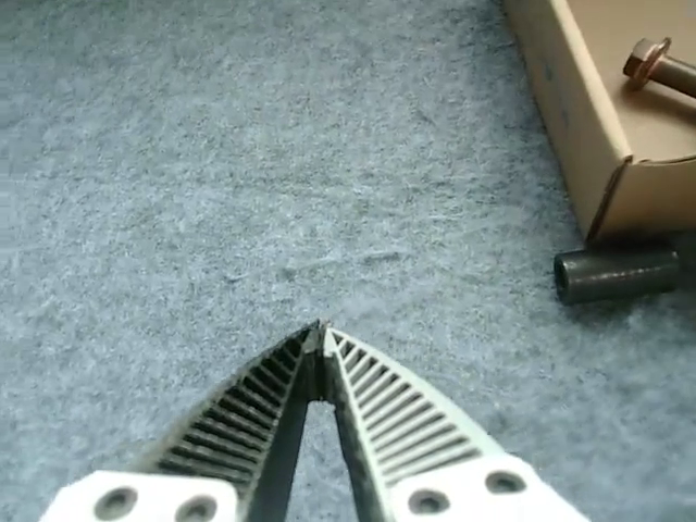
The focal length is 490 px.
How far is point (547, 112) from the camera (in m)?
0.198
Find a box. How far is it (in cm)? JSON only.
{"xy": [624, 141], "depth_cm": 13.8}
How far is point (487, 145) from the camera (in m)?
0.209
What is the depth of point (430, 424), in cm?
9.3
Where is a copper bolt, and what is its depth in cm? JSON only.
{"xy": [648, 62], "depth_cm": 18.8}
